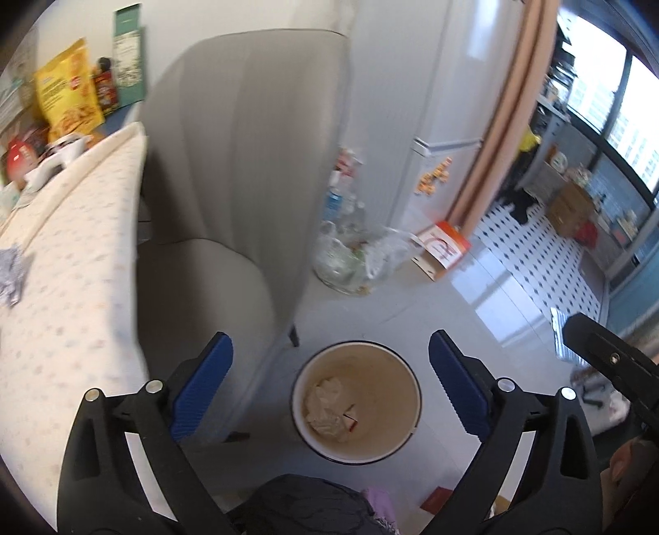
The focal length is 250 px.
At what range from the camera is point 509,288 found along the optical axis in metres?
1.130

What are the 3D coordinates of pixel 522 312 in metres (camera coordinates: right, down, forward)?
(1.025, 0.259, 1.044)

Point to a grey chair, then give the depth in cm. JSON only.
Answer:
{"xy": [230, 185], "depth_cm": 44.9}

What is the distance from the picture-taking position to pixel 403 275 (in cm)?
110.8

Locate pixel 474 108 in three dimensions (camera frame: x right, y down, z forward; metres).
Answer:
(0.517, -0.554, 0.665)

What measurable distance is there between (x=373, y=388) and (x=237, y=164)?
59.2cm

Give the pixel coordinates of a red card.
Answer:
(438,500)

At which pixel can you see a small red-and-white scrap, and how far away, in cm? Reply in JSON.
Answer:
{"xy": [351, 420], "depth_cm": 56.2}

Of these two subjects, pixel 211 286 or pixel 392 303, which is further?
pixel 392 303

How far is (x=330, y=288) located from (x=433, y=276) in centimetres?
48.9

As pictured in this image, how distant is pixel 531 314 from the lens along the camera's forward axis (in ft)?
3.415

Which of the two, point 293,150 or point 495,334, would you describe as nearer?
point 293,150

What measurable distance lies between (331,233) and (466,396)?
830mm

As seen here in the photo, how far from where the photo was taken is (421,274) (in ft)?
3.677

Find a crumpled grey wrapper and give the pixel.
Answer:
[12,269]

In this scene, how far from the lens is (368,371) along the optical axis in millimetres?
546

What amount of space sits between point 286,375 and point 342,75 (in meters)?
0.835

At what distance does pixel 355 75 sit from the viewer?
745 millimetres

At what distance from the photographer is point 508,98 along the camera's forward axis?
64.8 centimetres

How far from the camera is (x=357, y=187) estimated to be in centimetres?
105.6

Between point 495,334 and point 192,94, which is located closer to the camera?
point 192,94

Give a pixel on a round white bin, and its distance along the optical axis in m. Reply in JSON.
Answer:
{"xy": [405, 372], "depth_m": 0.447}
